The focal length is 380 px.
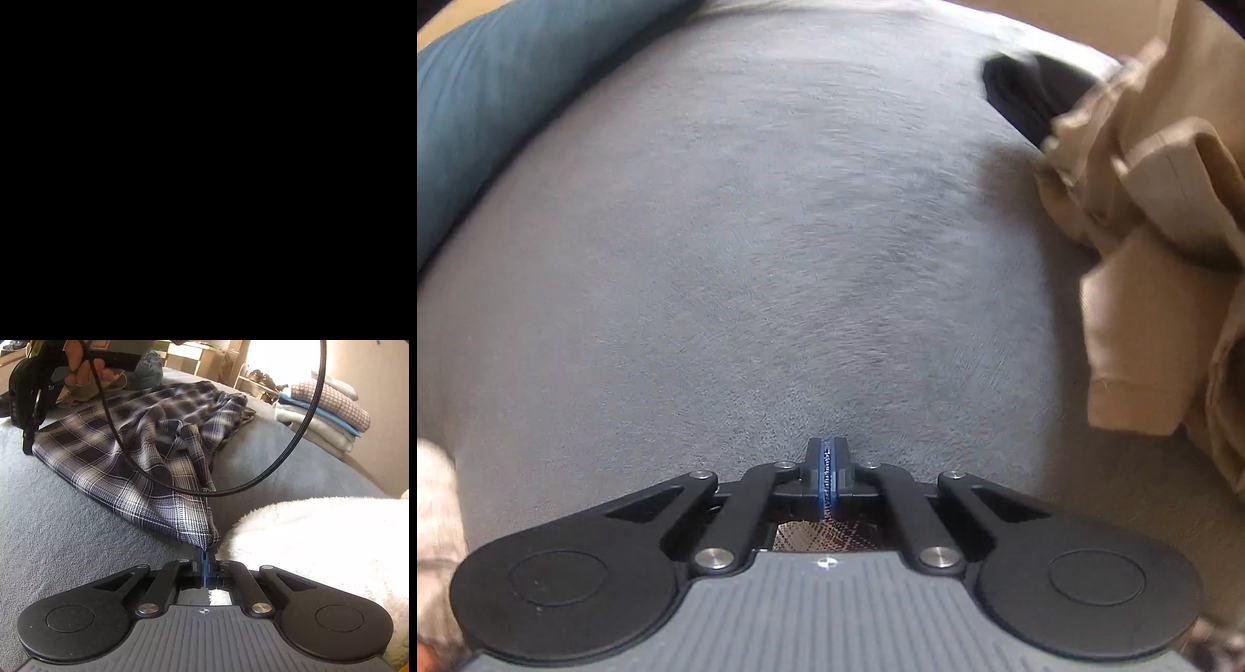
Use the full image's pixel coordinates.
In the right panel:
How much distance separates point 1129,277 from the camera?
0.11 metres

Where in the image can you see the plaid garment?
[831, 538]

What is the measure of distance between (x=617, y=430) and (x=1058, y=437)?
196 millimetres

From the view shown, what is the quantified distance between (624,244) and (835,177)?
0.13m

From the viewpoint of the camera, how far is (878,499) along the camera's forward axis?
0.08 metres

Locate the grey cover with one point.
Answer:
(779, 259)

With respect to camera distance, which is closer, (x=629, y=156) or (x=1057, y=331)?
(x=1057, y=331)

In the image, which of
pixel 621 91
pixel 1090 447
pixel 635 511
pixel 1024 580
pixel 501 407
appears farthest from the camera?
pixel 621 91

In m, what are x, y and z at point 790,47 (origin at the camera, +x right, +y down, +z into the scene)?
(-0.032, -0.274, 0.265)

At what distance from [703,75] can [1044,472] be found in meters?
0.38

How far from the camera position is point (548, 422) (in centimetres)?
16.8

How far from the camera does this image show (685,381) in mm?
165

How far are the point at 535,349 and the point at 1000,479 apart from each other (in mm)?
258

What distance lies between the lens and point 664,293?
183 millimetres

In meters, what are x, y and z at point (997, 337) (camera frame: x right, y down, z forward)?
(0.073, -0.006, 0.152)

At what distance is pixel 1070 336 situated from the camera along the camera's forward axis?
14.7 centimetres

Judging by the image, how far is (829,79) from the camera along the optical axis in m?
0.23

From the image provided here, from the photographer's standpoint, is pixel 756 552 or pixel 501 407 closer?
pixel 756 552

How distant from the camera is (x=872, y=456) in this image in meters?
0.14
